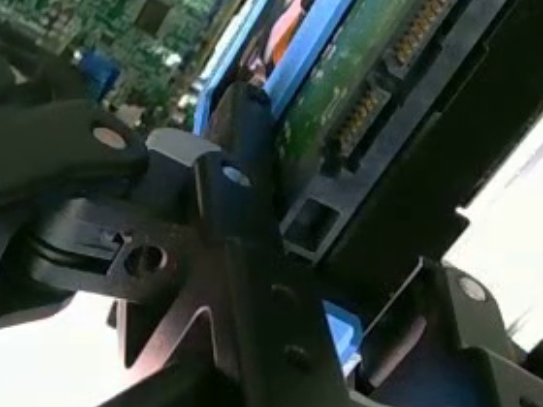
Q1. The point at 439,117 is how far from the camera? Use centimetres. Roughly is fine. Return JSON.
A1. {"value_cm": 12}

Q2. Relative to the point at 479,136, how far back does the point at 495,225 sit? Use centimetres. Roughly is fine. Return JSON.
A2. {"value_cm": 39}

Q3. Find the depth of the point at 295,274. Use centimetres. Roughly is fine. Return JSON.
A3. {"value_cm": 10}

Q4. what is distance of the point at 235,130 to the camera
Use centimetres. Roughly is fine. Return JSON.
A4. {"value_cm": 14}

Q5. How far back from the lens is the point at 63,252? Use centimetres. Roughly is fine. Return JSON.
A5. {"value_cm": 10}

Q6. Range to the point at 113,53? Use centimetres. Roughly is fine. Return JSON.
A6. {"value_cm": 44}

